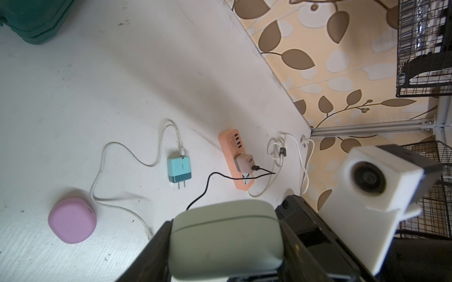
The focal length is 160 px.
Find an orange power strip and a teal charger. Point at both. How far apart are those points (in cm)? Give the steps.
Orange power strip: at (229, 139), depth ≈ 39.3 cm
Teal charger: at (179, 168), depth ≈ 30.8 cm
Offset in the image plane ≈ 11.4 cm
Depth offset = 39.3 − 30.8 = 8.5 cm
Straight-line distance = √(offset in the image plane² + depth offset²) = √(11.4² + 8.5²) = 14.2 cm
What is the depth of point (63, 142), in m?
0.224
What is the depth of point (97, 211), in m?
0.246
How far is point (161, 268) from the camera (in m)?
0.076
